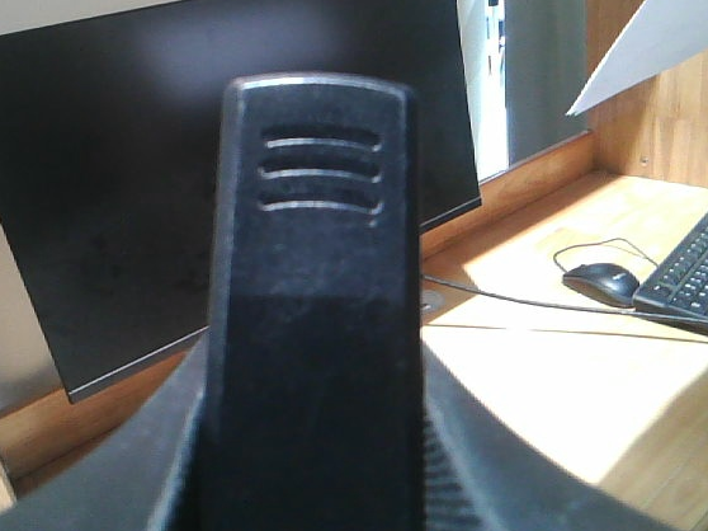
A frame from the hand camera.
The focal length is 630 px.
Distance of the mouse seen at (600, 283) relative to the stapler seen at (315, 257)?
Answer:
About 79.8 cm
Which object, the stapler seen at (315, 257) or the mouse seen at (600, 283), has more distance to the camera?
Answer:
The mouse
Width across the mouse seen at (600, 283), please.
Answer:
About 5.2 cm
